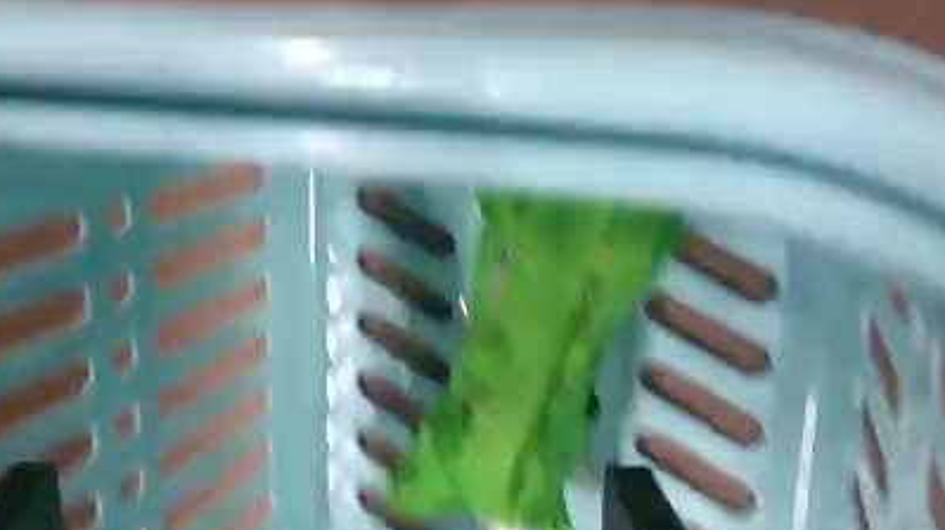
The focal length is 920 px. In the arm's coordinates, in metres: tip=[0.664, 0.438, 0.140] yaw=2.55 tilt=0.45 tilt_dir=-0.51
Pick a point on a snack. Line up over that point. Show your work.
Snack: pixel (529, 348)
Where the gripper would land: (525, 301)
Error right in the image ≈ 0.001 m
Error up in the image ≈ -0.014 m
Image right, in the arm's axes = (cos(yaw), sin(yaw)) = (cos(2.55), sin(2.55)) = (-0.830, 0.558)
Image up, in the arm's axes = (-sin(yaw), cos(yaw)) = (-0.558, -0.830)
Move = error right × image right + error up × image up = 0.001 × (-0.830, 0.558) + (-0.014) × (-0.558, -0.830) = (0.007, 0.012) m
Target = tip + move = (0.664, 0.438) + (0.007, 0.012) = (0.671, 0.450) m
Length of the move = √(0.007² + 0.012²) = 0.014 m
Lined up before moving (within 0.02 m)? 0.014 < 0.02, so yes
